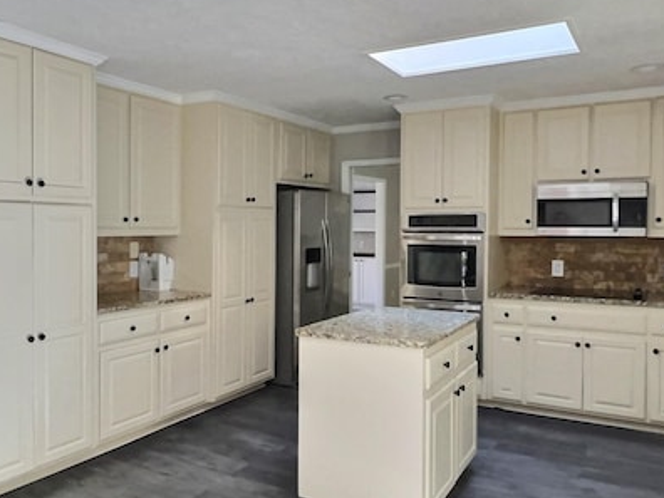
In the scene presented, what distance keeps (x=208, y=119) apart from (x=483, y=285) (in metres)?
2.36

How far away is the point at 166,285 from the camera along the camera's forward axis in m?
4.28

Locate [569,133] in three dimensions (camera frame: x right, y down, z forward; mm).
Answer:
(1745, -850, 4170)

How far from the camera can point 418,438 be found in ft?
8.09

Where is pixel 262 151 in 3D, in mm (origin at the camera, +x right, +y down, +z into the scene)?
(-561, -788, 4628)

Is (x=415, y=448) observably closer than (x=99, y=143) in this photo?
Yes

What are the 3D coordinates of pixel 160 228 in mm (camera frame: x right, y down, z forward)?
(-1237, -145, 4135)

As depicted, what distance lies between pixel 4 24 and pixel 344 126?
125 inches

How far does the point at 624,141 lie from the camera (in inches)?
157

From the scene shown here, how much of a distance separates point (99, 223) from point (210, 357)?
1252 mm

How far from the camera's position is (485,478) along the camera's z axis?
310 cm

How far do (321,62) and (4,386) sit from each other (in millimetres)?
2420

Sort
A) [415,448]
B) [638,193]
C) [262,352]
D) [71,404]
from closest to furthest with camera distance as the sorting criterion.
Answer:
[415,448] → [71,404] → [638,193] → [262,352]

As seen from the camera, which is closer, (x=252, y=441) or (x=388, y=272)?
(x=252, y=441)

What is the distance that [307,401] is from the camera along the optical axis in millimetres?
2730

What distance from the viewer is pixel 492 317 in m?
4.21

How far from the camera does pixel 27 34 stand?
9.38 feet

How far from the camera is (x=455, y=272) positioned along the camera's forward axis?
4.29 m

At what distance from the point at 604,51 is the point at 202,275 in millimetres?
2984

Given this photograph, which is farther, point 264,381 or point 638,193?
point 264,381

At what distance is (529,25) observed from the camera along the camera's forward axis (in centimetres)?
269

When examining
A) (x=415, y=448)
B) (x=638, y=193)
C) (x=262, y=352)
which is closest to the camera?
(x=415, y=448)

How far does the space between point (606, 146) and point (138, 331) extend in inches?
136
